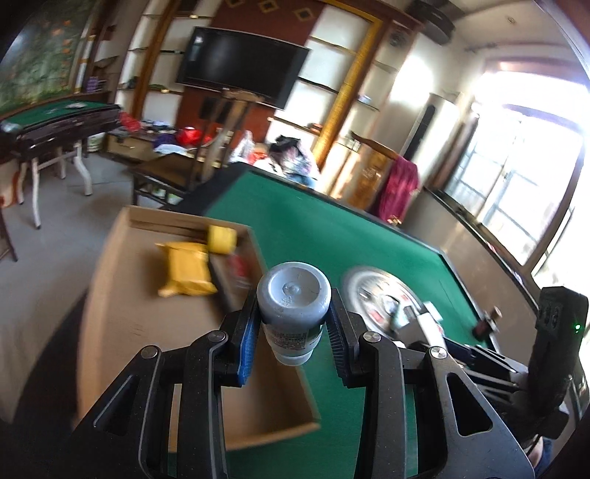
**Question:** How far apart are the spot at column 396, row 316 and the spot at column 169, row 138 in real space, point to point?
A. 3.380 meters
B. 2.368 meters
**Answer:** B. 2.368 meters

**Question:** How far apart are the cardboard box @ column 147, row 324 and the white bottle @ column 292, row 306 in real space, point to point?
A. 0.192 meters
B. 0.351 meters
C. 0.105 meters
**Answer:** A. 0.192 meters

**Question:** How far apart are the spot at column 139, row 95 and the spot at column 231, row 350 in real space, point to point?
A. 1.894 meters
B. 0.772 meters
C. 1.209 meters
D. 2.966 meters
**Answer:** D. 2.966 meters

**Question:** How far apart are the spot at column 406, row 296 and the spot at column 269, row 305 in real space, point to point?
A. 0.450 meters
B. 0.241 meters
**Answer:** A. 0.450 meters

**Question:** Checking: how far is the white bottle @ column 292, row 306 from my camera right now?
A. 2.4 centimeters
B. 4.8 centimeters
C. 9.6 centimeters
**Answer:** C. 9.6 centimeters

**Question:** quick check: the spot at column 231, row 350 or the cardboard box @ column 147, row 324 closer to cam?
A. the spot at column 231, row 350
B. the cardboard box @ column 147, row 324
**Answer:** A. the spot at column 231, row 350

